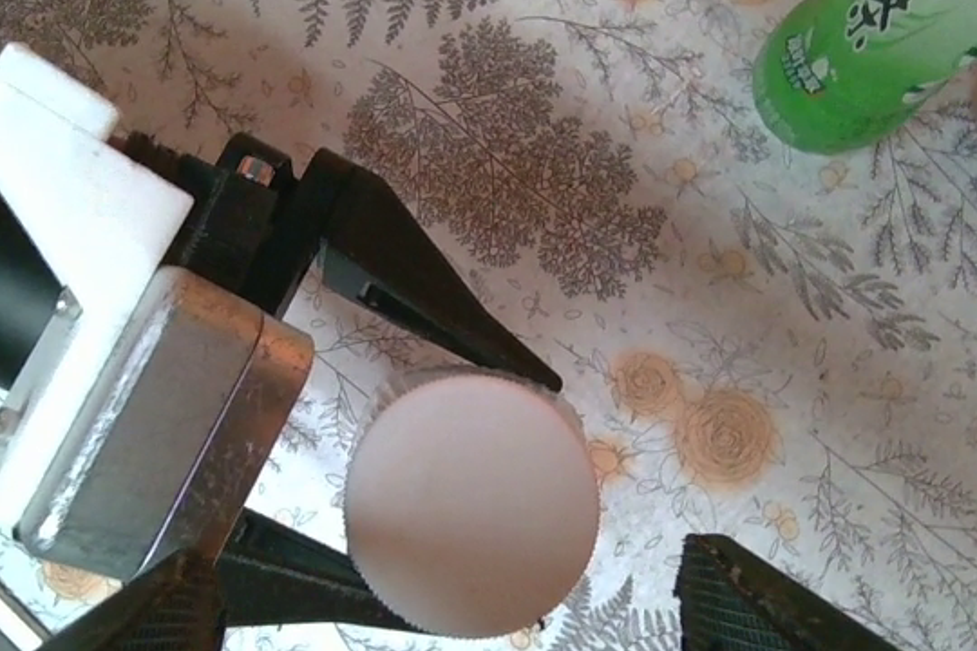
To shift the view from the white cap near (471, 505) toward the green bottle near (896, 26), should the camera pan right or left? Right
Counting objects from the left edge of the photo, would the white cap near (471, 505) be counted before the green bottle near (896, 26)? Yes
